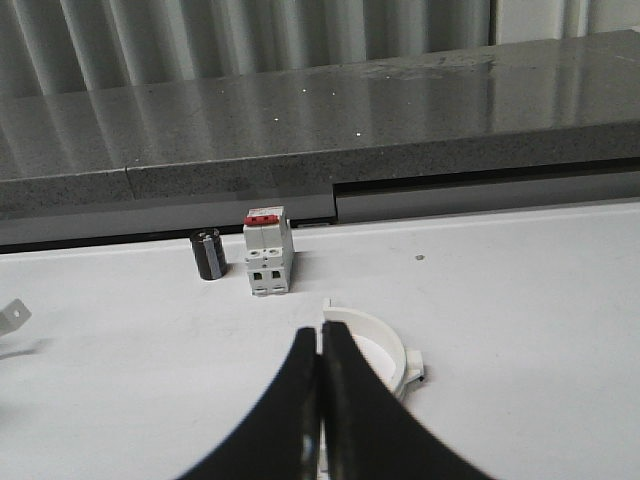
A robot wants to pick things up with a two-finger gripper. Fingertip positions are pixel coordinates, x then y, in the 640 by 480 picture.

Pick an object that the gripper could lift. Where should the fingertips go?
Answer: [[186, 267], [235, 255]]

